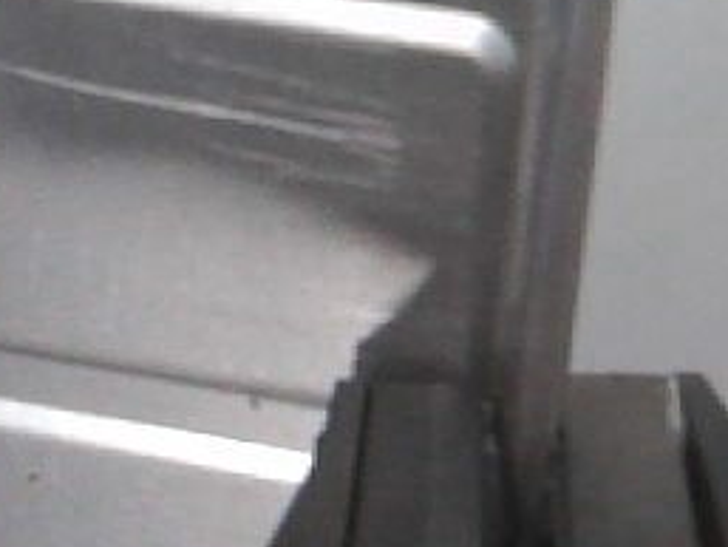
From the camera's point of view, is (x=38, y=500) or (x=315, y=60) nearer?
(x=315, y=60)

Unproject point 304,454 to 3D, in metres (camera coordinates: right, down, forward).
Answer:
(-0.006, 0.017, 0.139)

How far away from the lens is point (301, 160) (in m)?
0.13

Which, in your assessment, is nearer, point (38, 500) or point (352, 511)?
point (352, 511)

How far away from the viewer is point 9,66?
129 mm

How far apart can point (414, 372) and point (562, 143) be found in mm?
25

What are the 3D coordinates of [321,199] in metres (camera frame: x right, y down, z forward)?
(-0.004, -0.007, 0.127)

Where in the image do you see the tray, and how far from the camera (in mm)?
(24, 26), 127 mm

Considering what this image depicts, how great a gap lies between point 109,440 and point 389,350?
3.3cm

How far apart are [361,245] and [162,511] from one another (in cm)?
3.8

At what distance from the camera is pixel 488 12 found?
0.12 m

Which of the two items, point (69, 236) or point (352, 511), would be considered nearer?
point (352, 511)

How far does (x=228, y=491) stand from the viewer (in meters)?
0.14

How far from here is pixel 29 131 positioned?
13.2 centimetres

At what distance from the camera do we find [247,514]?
14.5cm

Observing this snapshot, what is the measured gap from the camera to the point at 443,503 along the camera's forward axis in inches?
3.76

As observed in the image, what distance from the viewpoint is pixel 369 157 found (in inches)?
4.86

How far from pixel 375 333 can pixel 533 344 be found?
0.70 inches
